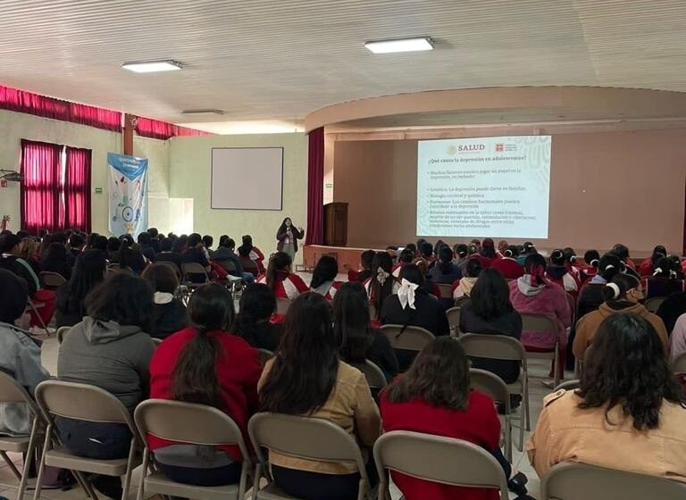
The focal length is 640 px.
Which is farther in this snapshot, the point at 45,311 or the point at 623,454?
the point at 45,311

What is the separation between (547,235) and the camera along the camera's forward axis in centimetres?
1425

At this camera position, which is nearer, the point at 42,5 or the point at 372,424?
the point at 372,424

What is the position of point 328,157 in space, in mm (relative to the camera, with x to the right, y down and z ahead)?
(-357, -2239, 15562)

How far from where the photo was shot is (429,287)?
5230 millimetres

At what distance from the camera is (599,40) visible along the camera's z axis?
7.62 meters

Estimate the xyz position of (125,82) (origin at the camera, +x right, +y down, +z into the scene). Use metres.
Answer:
(-3.64, -2.80, 10.75)

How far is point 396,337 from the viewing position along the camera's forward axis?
12.6ft

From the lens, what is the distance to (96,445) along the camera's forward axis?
98.6 inches

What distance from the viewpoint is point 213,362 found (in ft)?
7.65

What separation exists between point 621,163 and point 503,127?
2611mm

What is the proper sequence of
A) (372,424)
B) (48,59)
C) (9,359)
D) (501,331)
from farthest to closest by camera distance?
(48,59), (501,331), (9,359), (372,424)

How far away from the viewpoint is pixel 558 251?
6.35 meters

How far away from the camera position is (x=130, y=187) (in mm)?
15062

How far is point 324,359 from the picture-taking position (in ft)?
7.43

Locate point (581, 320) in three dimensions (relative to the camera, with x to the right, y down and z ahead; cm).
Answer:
(151, 45, 405)

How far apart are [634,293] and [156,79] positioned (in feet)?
27.9

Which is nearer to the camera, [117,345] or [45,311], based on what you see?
[117,345]

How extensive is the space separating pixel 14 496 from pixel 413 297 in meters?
2.41

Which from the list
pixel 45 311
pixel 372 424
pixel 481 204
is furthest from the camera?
pixel 481 204

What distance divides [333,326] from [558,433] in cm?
101

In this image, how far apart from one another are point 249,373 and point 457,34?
6.08 meters

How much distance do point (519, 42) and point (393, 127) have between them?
293 inches
